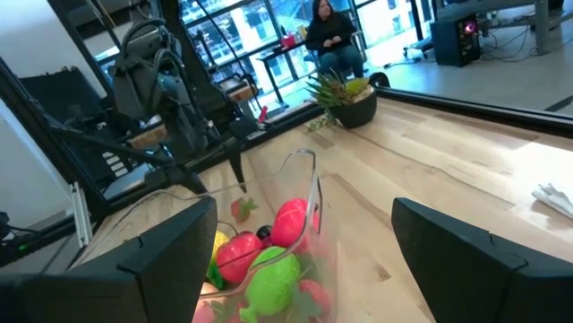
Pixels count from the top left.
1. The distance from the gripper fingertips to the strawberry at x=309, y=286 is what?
15.5 centimeters
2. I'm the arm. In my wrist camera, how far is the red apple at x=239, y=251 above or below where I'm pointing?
down: 13.8 centimeters
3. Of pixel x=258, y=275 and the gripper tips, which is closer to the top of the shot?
the gripper tips
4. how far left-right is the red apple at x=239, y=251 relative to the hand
left: 5.8 centimeters
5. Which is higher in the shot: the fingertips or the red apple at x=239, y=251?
the fingertips
